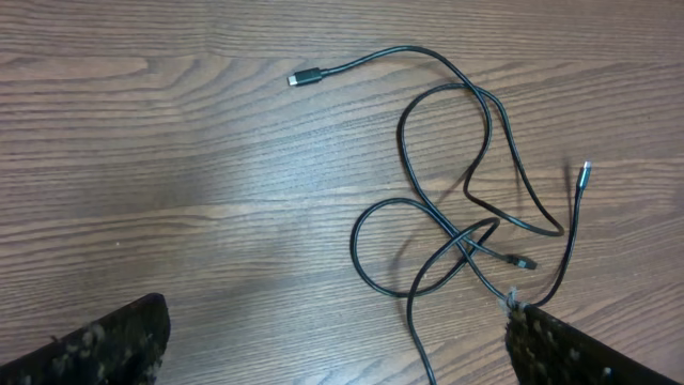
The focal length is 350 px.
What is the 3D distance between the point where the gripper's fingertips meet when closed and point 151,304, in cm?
4.8

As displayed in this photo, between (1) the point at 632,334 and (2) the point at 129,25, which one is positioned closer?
(2) the point at 129,25

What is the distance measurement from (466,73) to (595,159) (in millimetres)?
198

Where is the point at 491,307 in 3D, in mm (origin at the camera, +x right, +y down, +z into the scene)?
(156, 120, 364)

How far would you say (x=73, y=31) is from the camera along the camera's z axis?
26.4 centimetres

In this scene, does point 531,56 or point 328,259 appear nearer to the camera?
point 328,259

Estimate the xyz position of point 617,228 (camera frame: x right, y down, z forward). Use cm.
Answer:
(33.2, 4.3, 41.7)

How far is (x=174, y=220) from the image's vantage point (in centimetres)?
28.1

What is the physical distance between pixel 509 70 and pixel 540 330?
14.41 inches

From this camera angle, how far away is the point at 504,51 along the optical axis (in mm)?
376

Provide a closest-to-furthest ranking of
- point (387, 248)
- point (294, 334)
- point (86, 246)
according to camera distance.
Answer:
1. point (86, 246)
2. point (294, 334)
3. point (387, 248)

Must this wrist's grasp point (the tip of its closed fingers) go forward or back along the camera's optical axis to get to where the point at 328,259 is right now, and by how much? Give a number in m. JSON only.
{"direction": "forward", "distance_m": 0.221}

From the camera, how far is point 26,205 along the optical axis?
25.3 centimetres

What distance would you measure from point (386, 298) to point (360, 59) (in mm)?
227

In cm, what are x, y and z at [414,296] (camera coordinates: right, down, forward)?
(6.9, 10.1, 33.9)

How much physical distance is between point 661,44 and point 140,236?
637 mm

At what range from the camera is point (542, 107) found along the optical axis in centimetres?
38.8

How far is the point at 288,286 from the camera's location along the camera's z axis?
1.002 ft

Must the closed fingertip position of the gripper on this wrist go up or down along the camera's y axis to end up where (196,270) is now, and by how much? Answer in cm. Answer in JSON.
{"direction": "down", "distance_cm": 2.9}

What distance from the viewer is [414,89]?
344 millimetres

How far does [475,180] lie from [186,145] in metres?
0.278

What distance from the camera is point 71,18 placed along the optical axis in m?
0.264

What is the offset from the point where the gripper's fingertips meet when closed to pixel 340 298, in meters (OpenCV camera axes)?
(-0.002, 0.063, 0.223)

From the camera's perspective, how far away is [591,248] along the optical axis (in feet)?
1.327

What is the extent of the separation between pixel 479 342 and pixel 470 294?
5.2cm

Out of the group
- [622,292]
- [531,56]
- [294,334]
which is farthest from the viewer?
[622,292]
